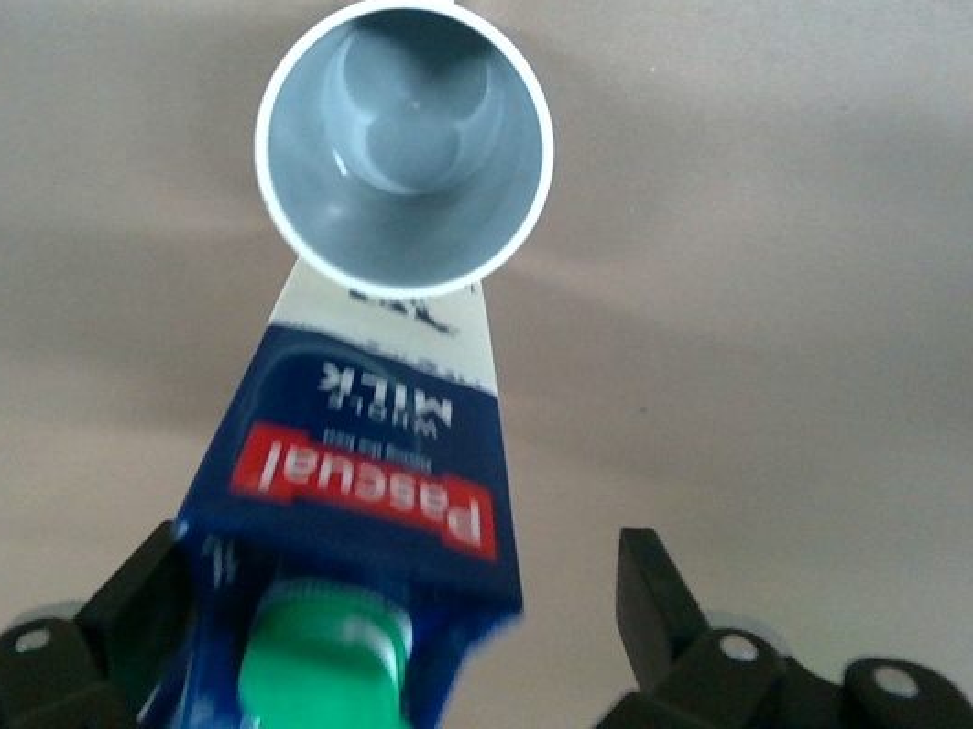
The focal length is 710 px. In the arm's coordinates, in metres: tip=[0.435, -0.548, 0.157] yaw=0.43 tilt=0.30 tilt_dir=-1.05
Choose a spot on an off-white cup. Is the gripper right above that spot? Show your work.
Off-white cup: at (405, 145)
Going straight down, the gripper lands at: (410, 565)
Offset right in the image ≈ -0.002 m
Offset up in the image ≈ 0.067 m
Image right, in the arm's axes = (cos(yaw), sin(yaw)) = (cos(0.43), sin(0.43)) = (0.909, 0.417)
Image up, in the arm's axes = (-sin(yaw), cos(yaw)) = (-0.417, 0.909)
Move = offset right × image right + offset up × image up = -0.002 × (0.909, 0.417) + 0.067 × (-0.417, 0.909) = (-0.030, 0.060) m
New position = tip + move = (0.435, -0.548) + (-0.030, 0.060) = (0.405, -0.488) m
Distance to move = √((-0.030)² + 0.060²) = 0.067 m
Lined up (within 0.02 m)? 0.067 ≥ 0.02, so no
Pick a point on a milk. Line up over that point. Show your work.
Milk: at (360, 471)
Going straight down, the gripper lands at: (410, 565)
Offset right in the image ≈ -0.009 m
Offset up in the image ≈ 0.031 m
Image right, in the arm's axes = (cos(yaw), sin(yaw)) = (cos(0.43), sin(0.43)) = (0.909, 0.417)
Image up, in the arm's axes = (-sin(yaw), cos(yaw)) = (-0.417, 0.909)
Move = offset right × image right + offset up × image up = -0.009 × (0.909, 0.417) + 0.031 × (-0.417, 0.909) = (-0.021, 0.024) m
New position = tip + move = (0.435, -0.548) + (-0.021, 0.024) = (0.414, -0.524) m
Distance to move = √((-0.021)² + 0.024²) = 0.032 m
Lined up before the move (within 0.02 m)? 0.032 ≥ 0.02, so no
